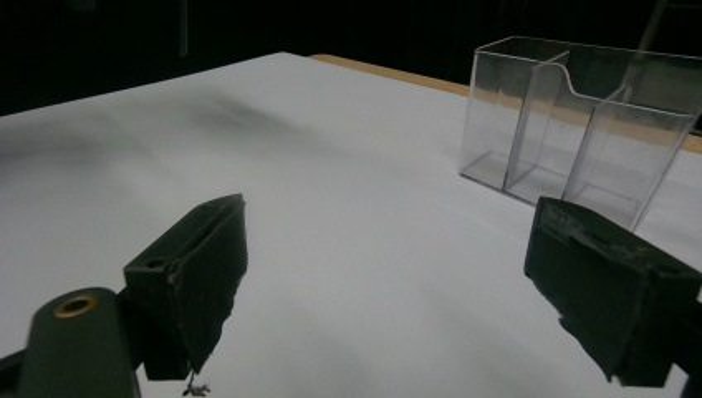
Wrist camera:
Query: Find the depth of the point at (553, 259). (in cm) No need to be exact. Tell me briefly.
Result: From where the picture was taken, the point at (553, 259) is about 8 centimetres away.
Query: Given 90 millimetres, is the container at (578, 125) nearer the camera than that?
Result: nope
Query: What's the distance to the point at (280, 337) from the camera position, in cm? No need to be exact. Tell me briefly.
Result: In this image, the depth of the point at (280, 337) is roughly 18 centimetres.
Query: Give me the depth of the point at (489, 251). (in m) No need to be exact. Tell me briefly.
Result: Relative to the camera, the point at (489, 251) sits at a depth of 0.23 metres.
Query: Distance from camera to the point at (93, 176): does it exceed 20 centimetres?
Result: yep
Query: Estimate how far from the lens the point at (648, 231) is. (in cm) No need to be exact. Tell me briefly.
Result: From the lens, the point at (648, 231) is about 24 centimetres away.
